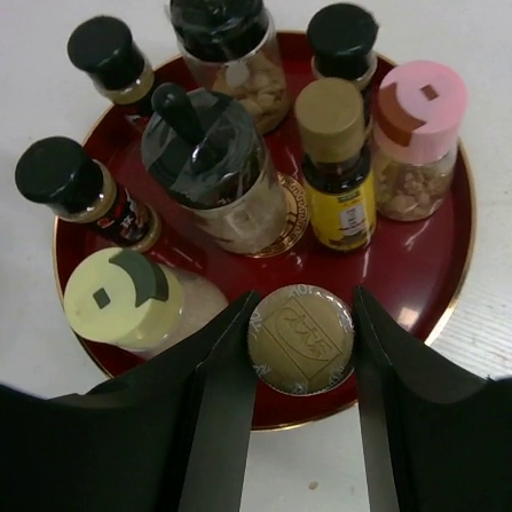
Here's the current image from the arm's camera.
> Work out how far the gold cap at (328, 108) is from the camera's viewpoint.
[1] 7 inches
[2] 12 inches
1
> Give me the width of the gold cap at (328, 108), please. A rough figure will do.
1 inch.
> check: width of the cream cap at (121, 300) < 1 inch?
[1] No
[2] Yes
1
